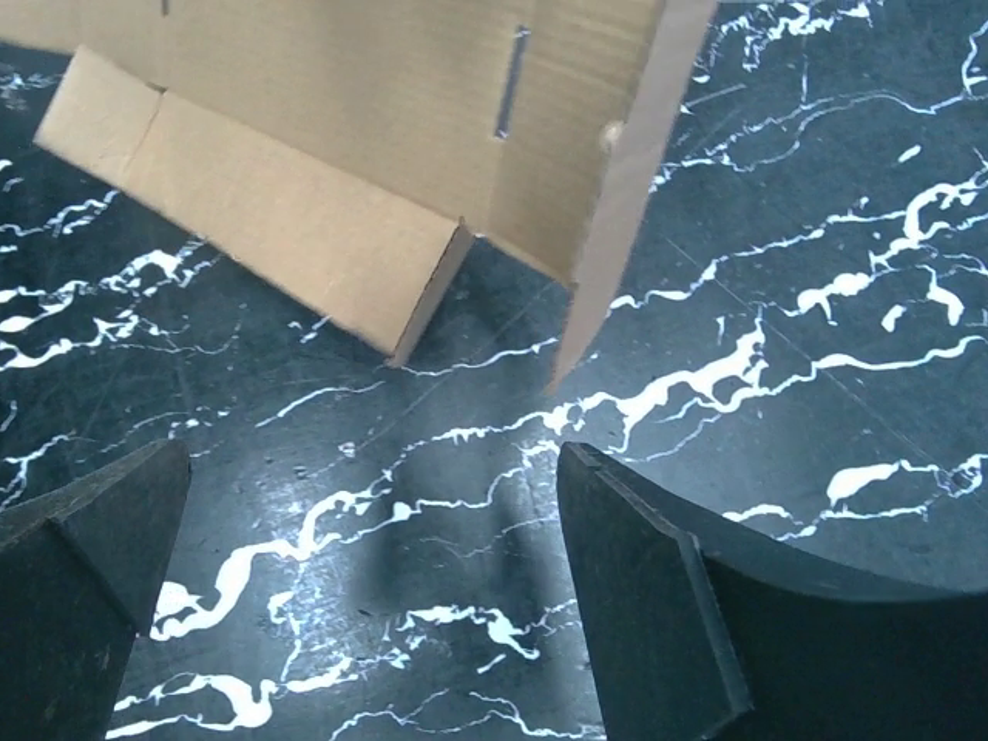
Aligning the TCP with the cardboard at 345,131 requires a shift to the left.
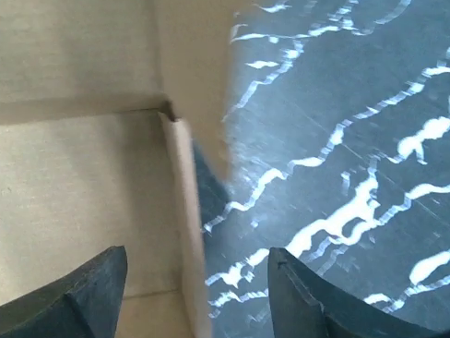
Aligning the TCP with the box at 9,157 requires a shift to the left.
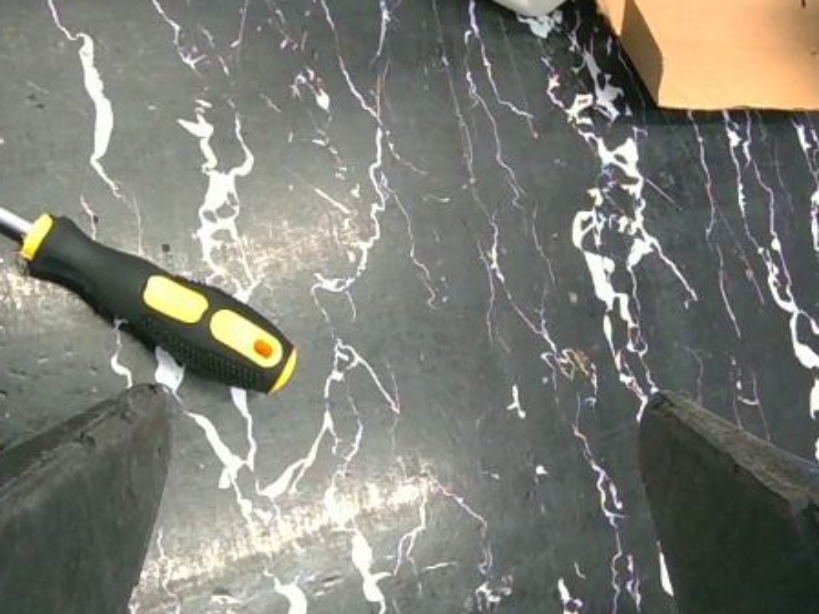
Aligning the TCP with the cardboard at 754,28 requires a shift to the right.
